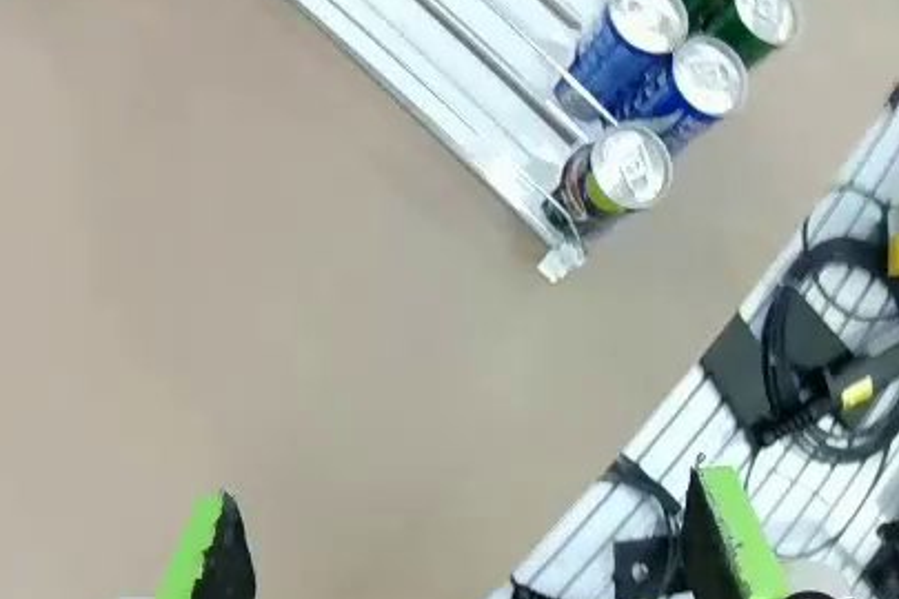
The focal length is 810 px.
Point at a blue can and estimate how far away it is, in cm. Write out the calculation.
Position in the image: (687, 96)
Opposite edges: (665, 67), (712, 124)
Size in pixels = sqrt((712 - 665)**2 + (124 - 67)**2) = 74 px
Physical size ~ 4.5 cm
Distance from the camera = focal length * physical size / size in pixels = 810 * 4.5 / 74 = 49.3 cm
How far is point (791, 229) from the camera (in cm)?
60.9
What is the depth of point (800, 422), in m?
0.698
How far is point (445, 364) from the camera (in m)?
0.564
